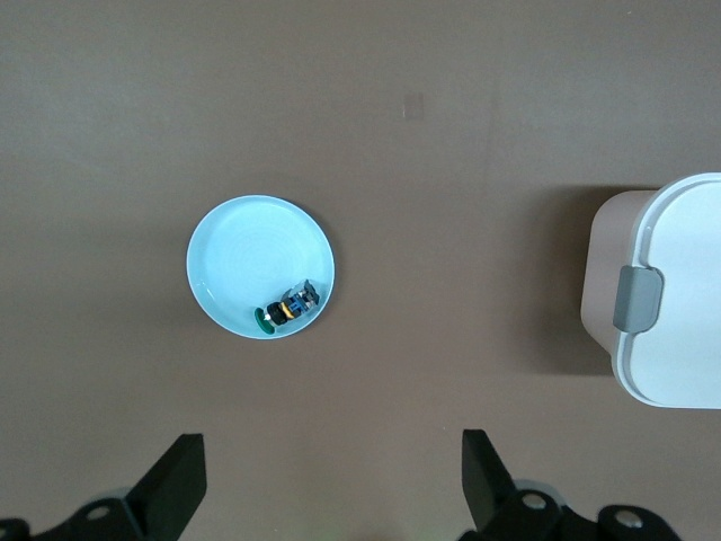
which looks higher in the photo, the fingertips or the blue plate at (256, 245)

the blue plate at (256, 245)

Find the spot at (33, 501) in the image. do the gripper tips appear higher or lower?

higher

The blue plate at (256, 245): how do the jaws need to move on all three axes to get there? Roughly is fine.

left by 13 cm, up by 7 cm, forward by 40 cm

